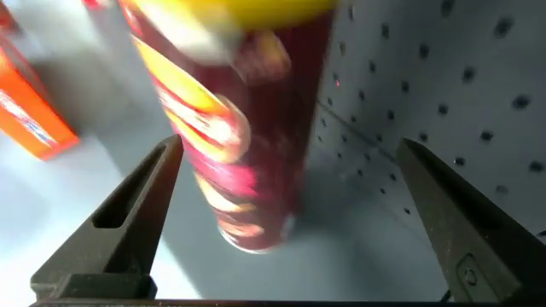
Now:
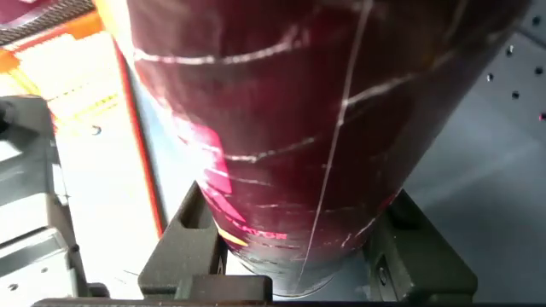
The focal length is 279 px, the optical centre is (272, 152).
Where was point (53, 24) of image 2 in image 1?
out of view
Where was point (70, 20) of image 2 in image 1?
out of view
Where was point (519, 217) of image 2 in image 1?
[338, 244]
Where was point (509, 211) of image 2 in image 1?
[331, 241]
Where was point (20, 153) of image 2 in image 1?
out of view
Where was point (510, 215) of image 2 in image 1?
[332, 244]
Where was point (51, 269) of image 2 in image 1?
out of view
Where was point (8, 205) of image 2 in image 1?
out of view
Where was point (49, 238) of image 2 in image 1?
out of view
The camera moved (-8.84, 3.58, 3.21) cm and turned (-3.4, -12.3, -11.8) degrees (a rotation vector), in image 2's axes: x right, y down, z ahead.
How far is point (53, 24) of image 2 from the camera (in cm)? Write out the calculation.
In image 1: out of view, so can't triangulate
Depth by eye ~ 55.7 cm
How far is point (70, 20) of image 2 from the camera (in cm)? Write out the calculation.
In image 1: out of view, so can't triangulate
Depth by eye ~ 56.9 cm
